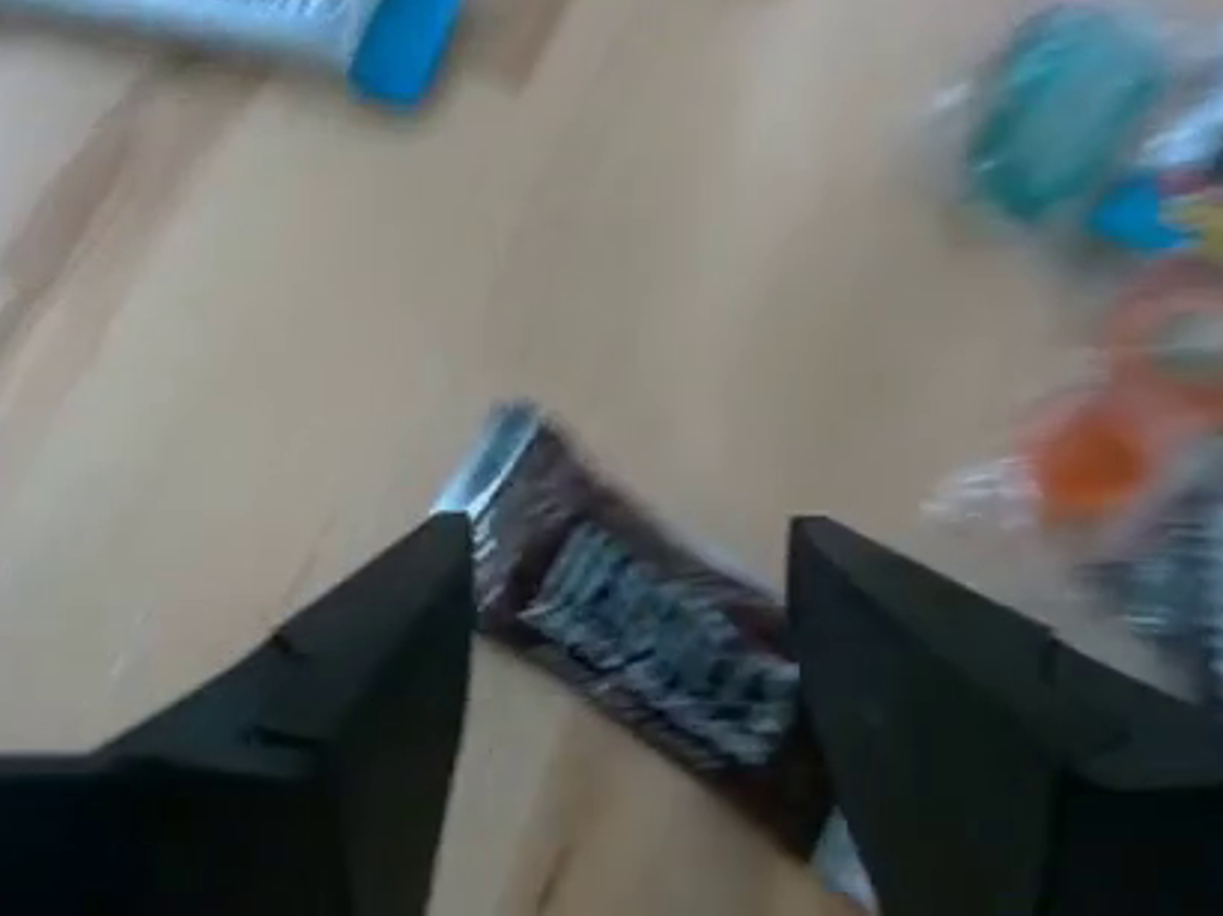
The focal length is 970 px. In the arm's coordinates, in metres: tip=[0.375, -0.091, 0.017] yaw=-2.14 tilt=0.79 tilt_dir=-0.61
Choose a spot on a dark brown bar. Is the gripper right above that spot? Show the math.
Dark brown bar: at (642, 645)
Spot straight below the gripper: (614, 598)
Gap right in the picture ≈ 0.004 m
Gap up in the picture ≈ -0.006 m
Picture right, in the arm's axes = (cos(yaw), sin(yaw)) = (cos(-2.14), sin(-2.14)) = (-0.539, -0.842)
Picture up, in the arm's axes = (-sin(yaw), cos(yaw)) = (0.842, -0.539)
Move = gap right × picture right + gap up × picture up = 0.004 × (-0.539, -0.842) + (-0.006) × (0.842, -0.539) = (-0.007, 0.000) m
New position = tip + move = (0.375, -0.091) + (-0.007, 0.000) = (0.368, -0.091) m
Length of the move = √((-0.007)² + 0.000²) = 0.007 m
Lined up (within 0.02 m)? 0.007 < 0.02, so yes
